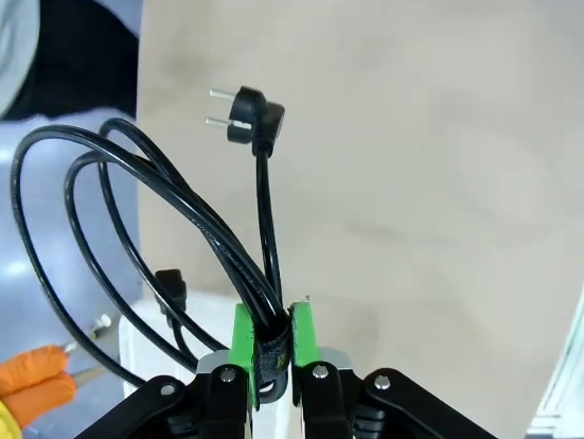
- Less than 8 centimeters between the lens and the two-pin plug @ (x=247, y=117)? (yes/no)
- No
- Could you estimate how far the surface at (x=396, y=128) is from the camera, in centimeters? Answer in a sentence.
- The camera is separated from the surface at (x=396, y=128) by 40.1 centimeters.
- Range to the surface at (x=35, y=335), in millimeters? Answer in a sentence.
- Relative to the camera, the surface at (x=35, y=335) sits at a depth of 1968 millimeters.
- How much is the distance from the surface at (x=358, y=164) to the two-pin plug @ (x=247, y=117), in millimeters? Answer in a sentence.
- Measured in 3D, the distance from the surface at (x=358, y=164) to the two-pin plug @ (x=247, y=117) is 239 millimeters.
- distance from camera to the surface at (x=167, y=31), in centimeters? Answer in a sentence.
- The distance from the camera to the surface at (x=167, y=31) is 43.9 centimeters.
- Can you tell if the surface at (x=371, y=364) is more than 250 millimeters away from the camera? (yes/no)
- Yes
